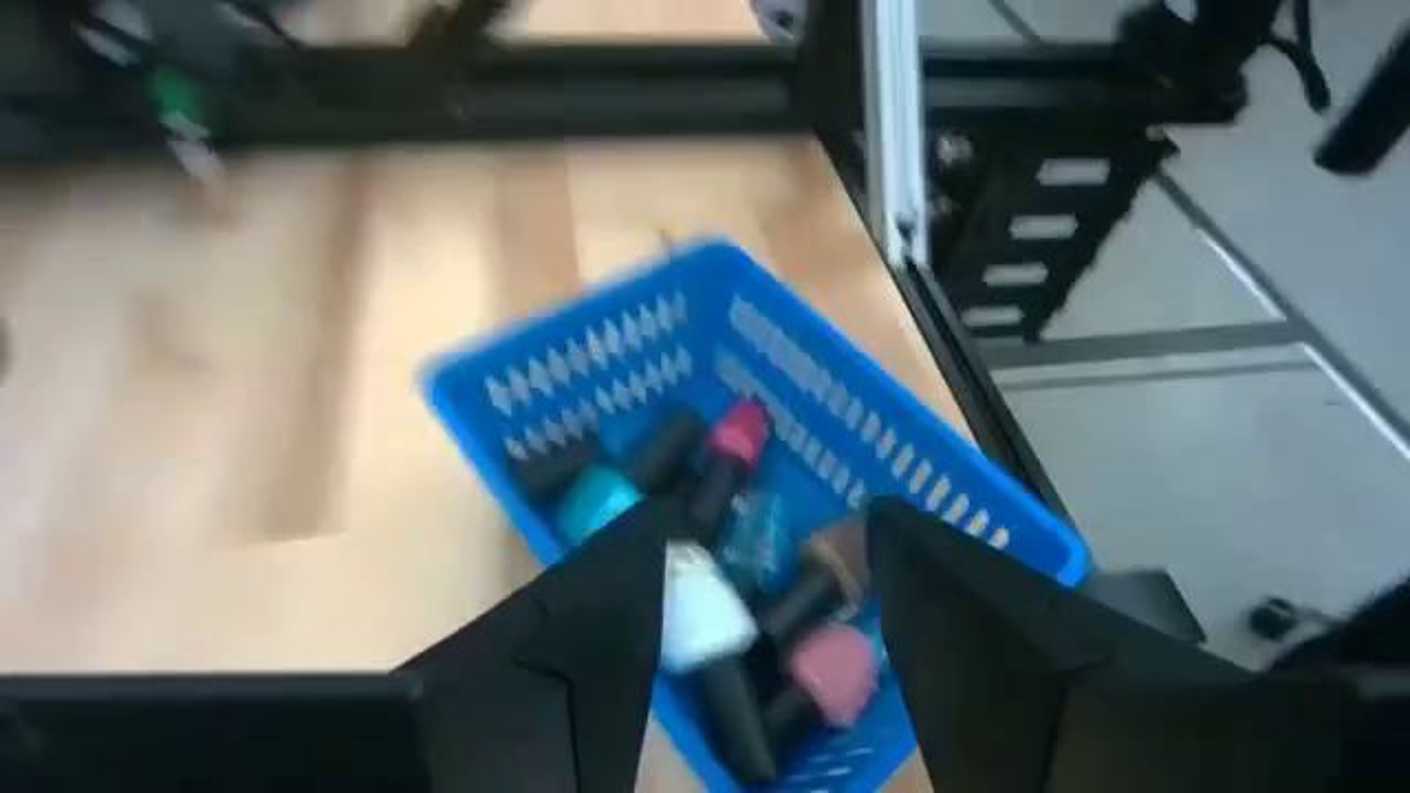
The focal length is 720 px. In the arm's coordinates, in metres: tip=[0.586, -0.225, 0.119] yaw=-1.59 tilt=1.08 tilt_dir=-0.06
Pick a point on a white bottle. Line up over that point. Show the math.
White bottle: pixel (706, 617)
Spot straight below the gripper: (718, 739)
Error right in the picture ≈ -0.005 m
Error up in the picture ≈ 0.028 m
Picture right, in the arm's axes = (cos(yaw), sin(yaw)) = (cos(-1.59), sin(-1.59)) = (-0.019, -1.000)
Picture up, in the arm's axes = (-sin(yaw), cos(yaw)) = (1.000, -0.019)
Move = error right * picture right + error up * picture up = -0.005 * (-0.019, -1.000) + 0.028 * (1.000, -0.019) = (0.028, 0.004) m
New position = tip + move = (0.586, -0.225) + (0.028, 0.004) = (0.614, -0.221) m
Length of the move = sqrt(0.028^2 + 0.004^2) = 0.028 m
Already lined up (within 0.02 m)? 0.028 >= 0.02, so no
